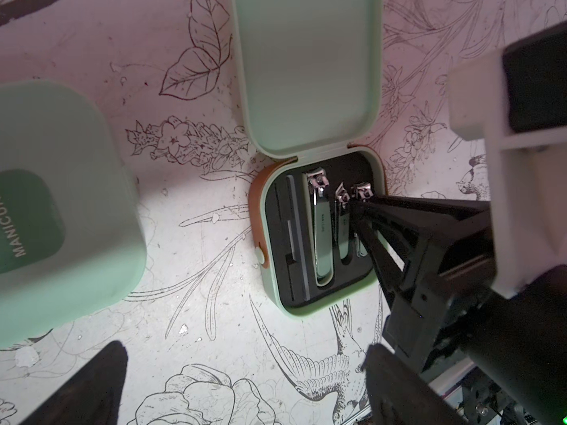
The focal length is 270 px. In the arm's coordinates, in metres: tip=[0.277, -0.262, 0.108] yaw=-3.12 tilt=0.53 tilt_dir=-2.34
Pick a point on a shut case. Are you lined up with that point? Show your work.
Shut case: at (0, 218)
Spot straight below the gripper: (193, 271)
Offset right in the picture ~ -0.090 m
Offset up in the picture ~ 0.043 m
Picture right, in the arm's axes = (cos(yaw), sin(yaw)) = (cos(-3.12), sin(-3.12)) = (-1.000, -0.022)
Picture up, in the arm's axes = (-sin(yaw), cos(yaw)) = (0.022, -1.000)
Move = offset right * picture right + offset up * picture up = -0.090 * (-1.000, -0.022) + 0.043 * (0.022, -1.000) = (0.091, -0.041) m
Target = tip + move = (0.277, -0.262) + (0.091, -0.041) = (0.368, -0.303) m
Distance to move = sqrt(0.091**2 + (-0.041)**2) = 0.100 m
Lined up (within 0.02 m)? 0.100 >= 0.02, so no
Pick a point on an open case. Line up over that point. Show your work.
Open case: at (268, 237)
Spot straight below the gripper: (193, 271)
Offset right in the picture ~ 0.048 m
Offset up in the picture ~ 0.022 m
Picture right, in the arm's axes = (cos(yaw), sin(yaw)) = (cos(-3.12), sin(-3.12)) = (-1.000, -0.022)
Picture up, in the arm's axes = (-sin(yaw), cos(yaw)) = (0.022, -1.000)
Move = offset right * picture right + offset up * picture up = 0.048 * (-1.000, -0.022) + 0.022 * (0.022, -1.000) = (-0.048, -0.023) m
Target = tip + move = (0.277, -0.262) + (-0.048, -0.023) = (0.229, -0.285) m
Distance to move = sqrt((-0.048)**2 + (-0.023)**2) = 0.053 m
Lined up before moving (within 0.02 m)? 0.053 >= 0.02, so no
